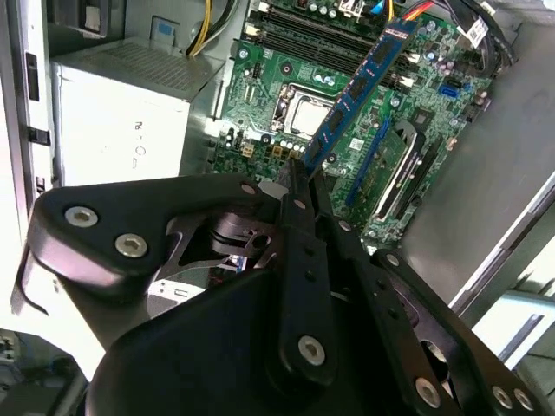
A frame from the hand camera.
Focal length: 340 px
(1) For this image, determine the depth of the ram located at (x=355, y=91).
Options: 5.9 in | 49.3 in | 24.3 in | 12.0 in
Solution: 5.9 in
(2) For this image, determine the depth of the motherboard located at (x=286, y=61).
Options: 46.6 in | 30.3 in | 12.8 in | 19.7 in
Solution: 12.8 in
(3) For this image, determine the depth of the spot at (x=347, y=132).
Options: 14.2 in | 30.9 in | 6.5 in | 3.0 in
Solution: 14.2 in
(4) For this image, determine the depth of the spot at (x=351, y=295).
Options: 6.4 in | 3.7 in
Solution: 3.7 in
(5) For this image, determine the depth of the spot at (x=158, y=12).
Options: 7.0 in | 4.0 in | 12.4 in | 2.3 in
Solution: 12.4 in
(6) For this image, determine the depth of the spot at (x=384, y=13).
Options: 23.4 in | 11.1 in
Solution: 11.1 in
